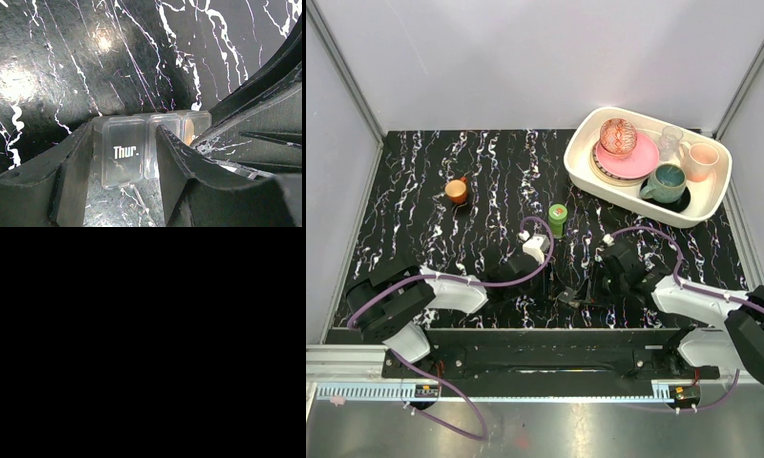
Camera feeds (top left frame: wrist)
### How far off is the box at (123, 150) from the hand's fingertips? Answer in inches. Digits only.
0.6

